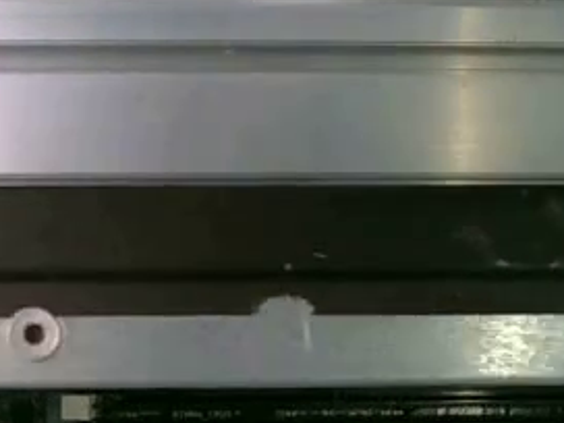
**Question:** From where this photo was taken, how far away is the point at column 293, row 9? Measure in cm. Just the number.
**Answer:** 25.4

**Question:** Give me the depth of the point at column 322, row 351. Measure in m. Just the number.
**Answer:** 0.077

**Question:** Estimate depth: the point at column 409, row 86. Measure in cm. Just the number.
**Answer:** 26.0

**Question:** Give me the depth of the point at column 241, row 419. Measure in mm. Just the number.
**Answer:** 223

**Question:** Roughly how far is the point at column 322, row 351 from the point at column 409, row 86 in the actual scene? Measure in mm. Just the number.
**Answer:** 193

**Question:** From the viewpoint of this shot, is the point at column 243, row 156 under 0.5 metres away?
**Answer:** Yes.

